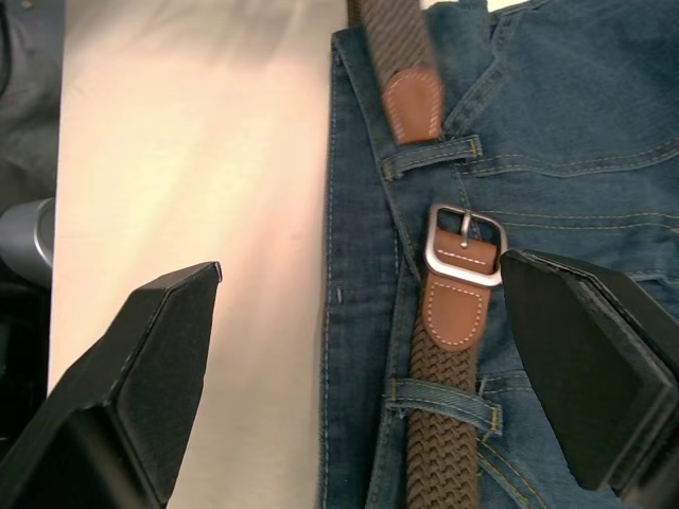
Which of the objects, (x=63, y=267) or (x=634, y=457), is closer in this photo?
(x=634, y=457)

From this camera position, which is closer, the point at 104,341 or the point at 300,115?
the point at 104,341

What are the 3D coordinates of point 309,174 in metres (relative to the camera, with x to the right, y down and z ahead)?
(-0.014, -0.037, 0.206)

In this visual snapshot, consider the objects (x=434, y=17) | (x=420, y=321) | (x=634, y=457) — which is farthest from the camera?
(x=434, y=17)

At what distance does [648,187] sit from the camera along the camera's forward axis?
20.6 cm

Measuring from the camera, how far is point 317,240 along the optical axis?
0.196 meters

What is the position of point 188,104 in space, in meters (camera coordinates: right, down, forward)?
(-0.079, -0.077, 0.221)

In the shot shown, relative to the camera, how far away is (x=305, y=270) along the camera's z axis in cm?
19.1

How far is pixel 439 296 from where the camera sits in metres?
0.169

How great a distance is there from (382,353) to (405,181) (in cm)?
8.1

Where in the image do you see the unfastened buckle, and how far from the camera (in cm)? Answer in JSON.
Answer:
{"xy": [464, 244], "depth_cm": 17.5}

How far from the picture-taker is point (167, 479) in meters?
0.069

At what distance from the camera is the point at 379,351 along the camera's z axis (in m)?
0.174

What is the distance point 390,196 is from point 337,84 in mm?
71

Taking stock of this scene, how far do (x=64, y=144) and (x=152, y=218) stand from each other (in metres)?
0.072

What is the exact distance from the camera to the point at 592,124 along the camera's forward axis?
0.216 m

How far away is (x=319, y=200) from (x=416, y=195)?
0.046 m

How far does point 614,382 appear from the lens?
0.061 meters
